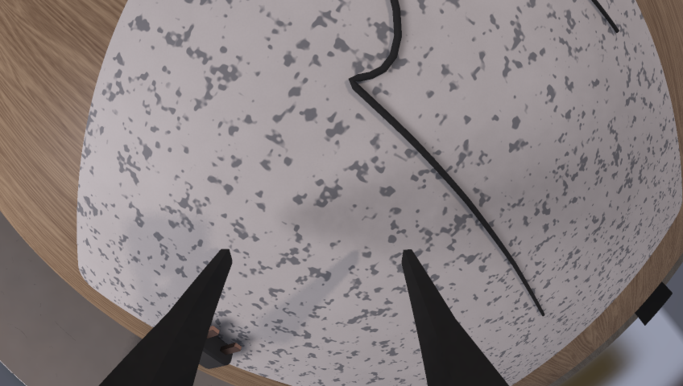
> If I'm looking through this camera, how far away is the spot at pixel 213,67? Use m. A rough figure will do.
0.10 m
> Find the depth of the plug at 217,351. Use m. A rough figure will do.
0.17 m
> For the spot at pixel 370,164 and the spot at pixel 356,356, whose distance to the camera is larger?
The spot at pixel 356,356
